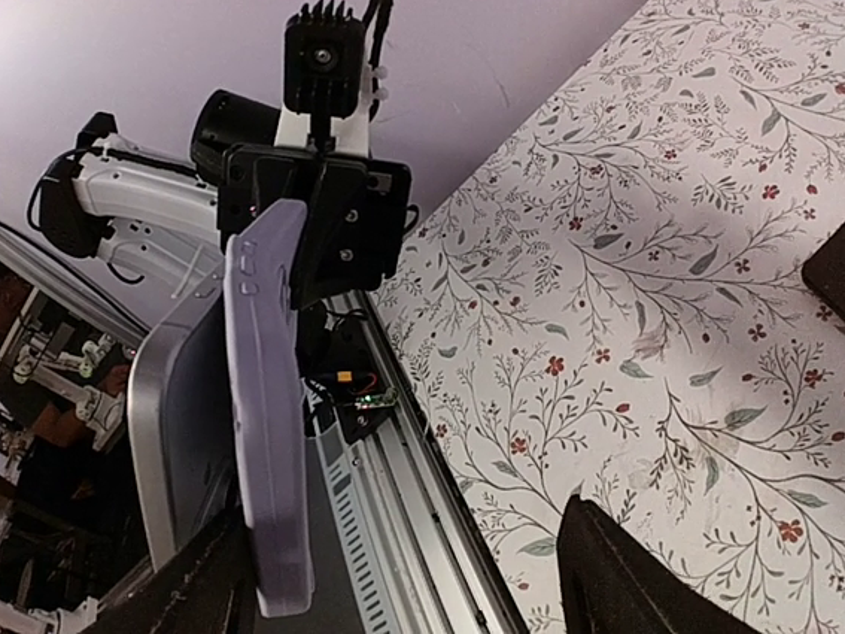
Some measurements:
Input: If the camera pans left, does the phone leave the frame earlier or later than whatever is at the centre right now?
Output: Earlier.
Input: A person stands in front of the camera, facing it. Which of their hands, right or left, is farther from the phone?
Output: Right.
